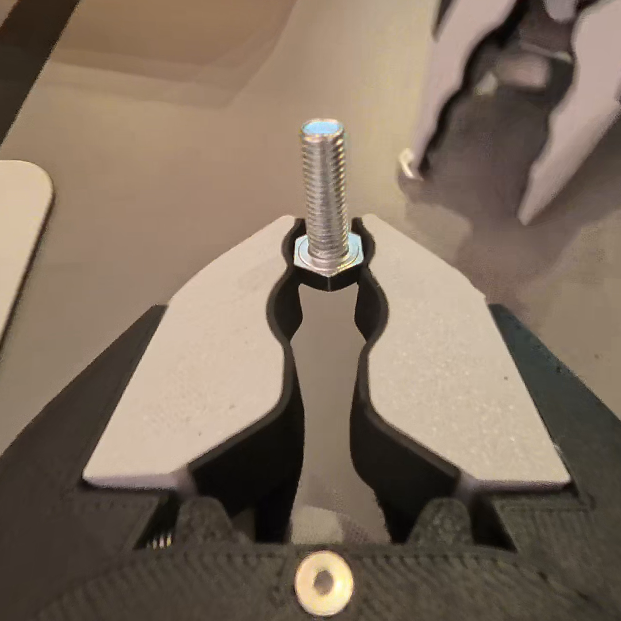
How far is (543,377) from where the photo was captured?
7.8 centimetres

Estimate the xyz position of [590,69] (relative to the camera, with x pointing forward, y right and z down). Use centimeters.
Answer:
(18.2, 11.9, -10.3)

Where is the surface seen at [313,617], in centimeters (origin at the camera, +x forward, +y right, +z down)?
(5.1, 0.1, 3.0)

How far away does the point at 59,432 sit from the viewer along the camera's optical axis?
73 mm

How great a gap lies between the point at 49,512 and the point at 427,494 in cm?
5.0

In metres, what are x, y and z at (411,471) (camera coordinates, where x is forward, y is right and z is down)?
(0.069, 0.015, 0.022)

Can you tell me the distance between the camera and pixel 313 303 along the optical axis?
22.4 centimetres

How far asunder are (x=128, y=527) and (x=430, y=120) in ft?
0.72

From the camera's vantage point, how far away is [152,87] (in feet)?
0.95

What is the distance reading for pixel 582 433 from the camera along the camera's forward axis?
0.07m

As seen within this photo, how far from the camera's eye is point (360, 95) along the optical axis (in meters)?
0.28

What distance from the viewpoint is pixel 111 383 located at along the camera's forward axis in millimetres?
80

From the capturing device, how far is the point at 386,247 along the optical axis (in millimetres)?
109

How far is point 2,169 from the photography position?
0.866ft
